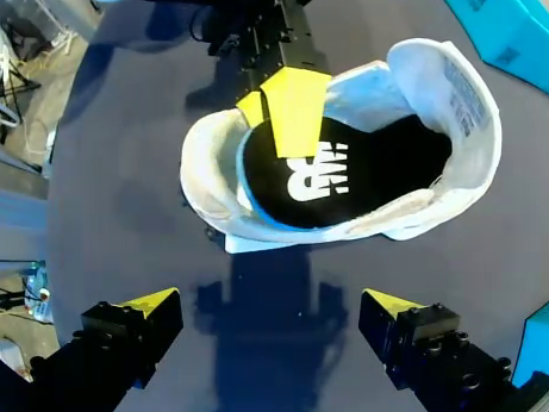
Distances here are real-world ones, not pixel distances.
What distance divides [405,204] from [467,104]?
5.7cm

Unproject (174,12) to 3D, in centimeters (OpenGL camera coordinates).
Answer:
(-14.4, 28.0, -26.1)

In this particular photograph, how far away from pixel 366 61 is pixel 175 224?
10.72 inches

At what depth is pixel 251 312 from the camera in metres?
0.206

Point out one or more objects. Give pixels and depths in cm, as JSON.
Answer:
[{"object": "black insole", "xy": [332, 179], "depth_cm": 11.7}, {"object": "tongue", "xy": [462, 89], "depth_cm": 7.6}]

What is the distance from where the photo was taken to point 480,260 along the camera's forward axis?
20.8cm

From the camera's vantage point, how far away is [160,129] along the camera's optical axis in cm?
23.2

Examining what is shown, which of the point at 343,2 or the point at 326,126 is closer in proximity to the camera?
the point at 326,126

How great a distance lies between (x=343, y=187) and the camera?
0.391 feet

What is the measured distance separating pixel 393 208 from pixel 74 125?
35.6 cm

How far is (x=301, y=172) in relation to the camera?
0.112 meters

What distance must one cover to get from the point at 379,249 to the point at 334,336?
0.090 m

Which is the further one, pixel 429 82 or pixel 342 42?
pixel 342 42

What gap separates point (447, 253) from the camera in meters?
0.211

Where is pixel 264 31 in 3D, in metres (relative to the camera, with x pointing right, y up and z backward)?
(-0.005, 0.088, -0.104)

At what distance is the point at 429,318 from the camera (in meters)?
0.073

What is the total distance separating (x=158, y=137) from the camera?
0.756ft
